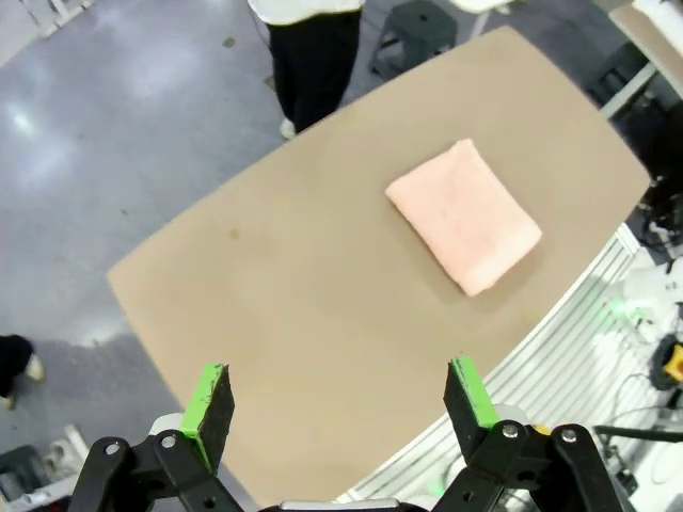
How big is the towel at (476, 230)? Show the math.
Actual span ~ 24.4 cm
Edges: (425, 163), (507, 269)
Apparent span = sqrt((507 - 425)**2 + (269 - 163)**2) = 134 px
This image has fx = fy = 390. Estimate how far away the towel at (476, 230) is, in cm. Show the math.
Distance from the camera = focal length * actual span / apparent span = 390 * 24.4 / 134 = 71.0 cm
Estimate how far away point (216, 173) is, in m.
1.690
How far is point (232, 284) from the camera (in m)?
0.680
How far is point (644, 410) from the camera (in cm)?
77.9
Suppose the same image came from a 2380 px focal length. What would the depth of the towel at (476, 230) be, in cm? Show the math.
Distance from the camera = focal length * actual span / apparent span = 2380 * 24.4 / 134 = 433.4 cm
